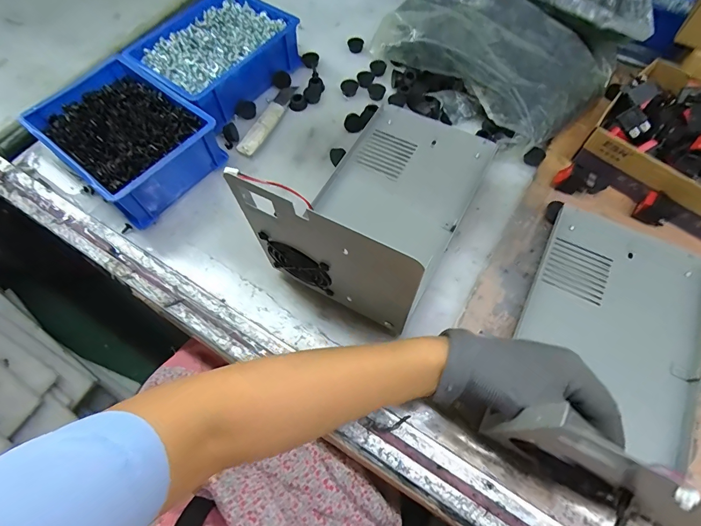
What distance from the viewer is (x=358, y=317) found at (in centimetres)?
39.3

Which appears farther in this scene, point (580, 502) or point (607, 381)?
point (607, 381)

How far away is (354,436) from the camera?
34.2 cm

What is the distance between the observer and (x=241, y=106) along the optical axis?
0.529 meters

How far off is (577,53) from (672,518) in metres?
0.477

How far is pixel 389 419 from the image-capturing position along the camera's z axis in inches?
13.70

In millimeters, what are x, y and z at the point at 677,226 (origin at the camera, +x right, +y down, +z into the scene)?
(364, -41, 419)

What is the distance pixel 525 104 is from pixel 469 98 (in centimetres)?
8.7

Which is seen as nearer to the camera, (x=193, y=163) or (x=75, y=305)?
(x=193, y=163)

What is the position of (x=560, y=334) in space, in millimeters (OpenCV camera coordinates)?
(206, 70, 371)

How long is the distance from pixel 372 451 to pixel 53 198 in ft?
1.562

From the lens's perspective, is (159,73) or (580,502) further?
(159,73)

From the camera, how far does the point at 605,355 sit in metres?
0.363

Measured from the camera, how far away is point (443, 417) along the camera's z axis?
0.352 meters

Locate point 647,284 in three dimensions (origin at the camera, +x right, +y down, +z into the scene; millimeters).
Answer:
(302, 22, 383)

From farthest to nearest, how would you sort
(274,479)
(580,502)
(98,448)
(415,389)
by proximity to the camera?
(274,479)
(580,502)
(415,389)
(98,448)

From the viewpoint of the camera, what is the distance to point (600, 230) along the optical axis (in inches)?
16.25

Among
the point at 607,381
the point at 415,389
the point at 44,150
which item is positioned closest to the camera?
the point at 415,389

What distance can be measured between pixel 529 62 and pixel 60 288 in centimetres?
134.6

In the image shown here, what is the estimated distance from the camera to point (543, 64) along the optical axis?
44.2 cm

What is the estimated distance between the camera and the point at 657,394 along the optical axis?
34.2 cm

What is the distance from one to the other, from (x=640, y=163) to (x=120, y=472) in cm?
52.9
